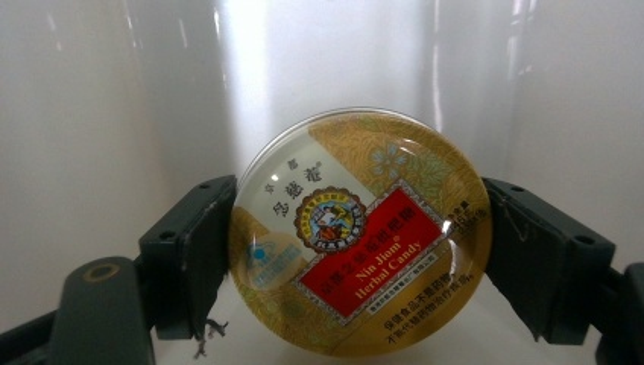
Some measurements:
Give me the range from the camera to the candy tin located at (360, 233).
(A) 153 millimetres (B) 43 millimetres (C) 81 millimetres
(C) 81 millimetres

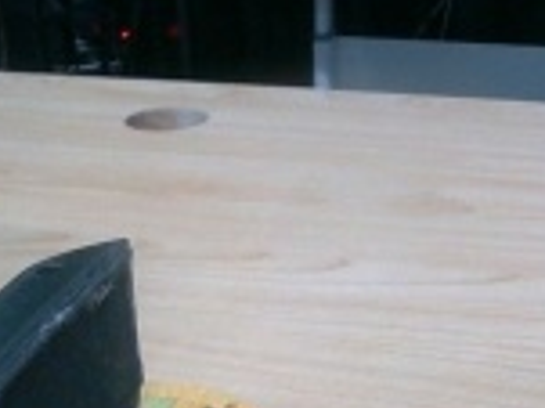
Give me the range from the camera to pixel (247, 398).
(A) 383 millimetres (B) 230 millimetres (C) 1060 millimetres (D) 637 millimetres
(B) 230 millimetres

